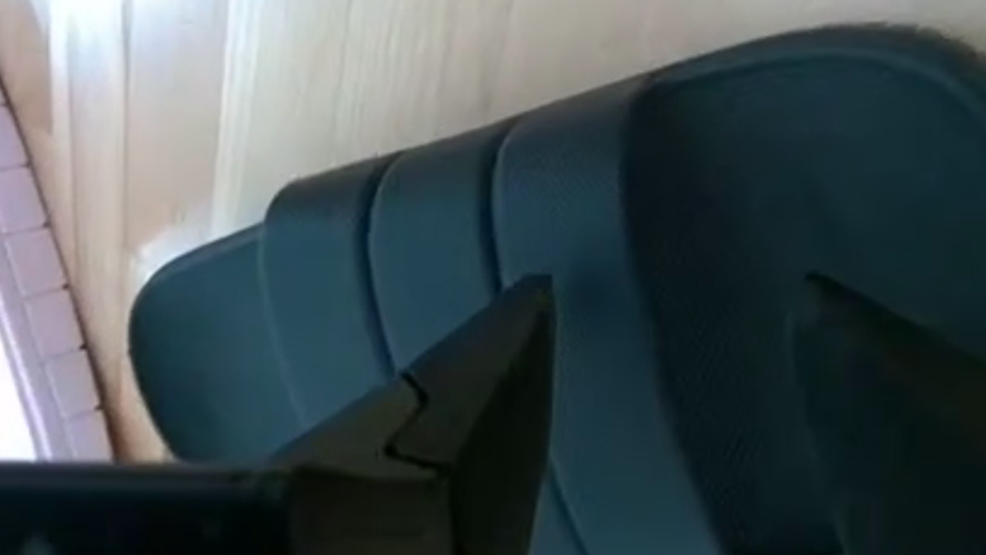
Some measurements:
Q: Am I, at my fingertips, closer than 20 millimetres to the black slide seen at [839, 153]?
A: Nope
